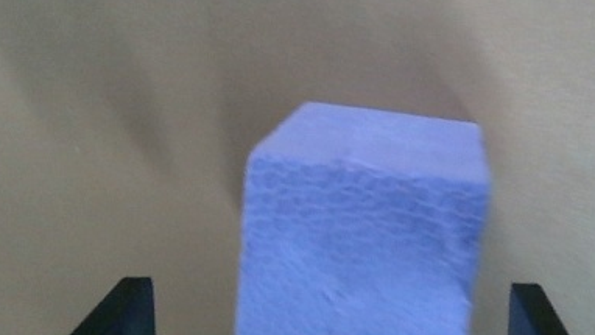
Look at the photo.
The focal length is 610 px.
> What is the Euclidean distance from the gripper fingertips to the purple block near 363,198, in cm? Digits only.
4.1
